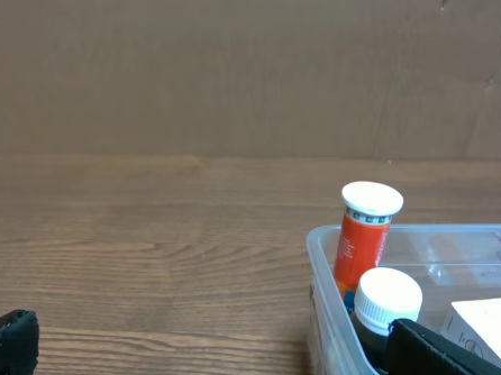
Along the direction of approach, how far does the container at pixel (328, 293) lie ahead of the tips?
3.5 inches
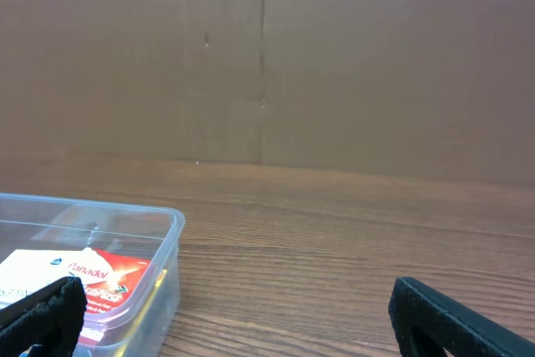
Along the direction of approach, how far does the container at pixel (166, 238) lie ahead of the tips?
5.5 inches
